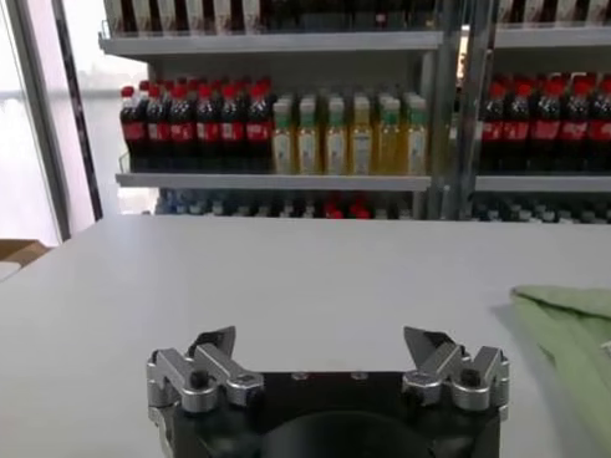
Operator: How much distance separates the camera from the point at (79, 103)?
Robot: 1.021 m.
Operator: Work out whether the point at (309, 135) or the point at (286, 239) is the more distant one.
Robot: The point at (309, 135).
Operator: Give me the direct distance from the point at (79, 103) to the point at (309, 135).
Robot: 0.591 m.
Operator: Tell me whether the point at (284, 105) is closer to the camera than the point at (243, 319). Write 1 for yes and 0 for no.
Robot: 0
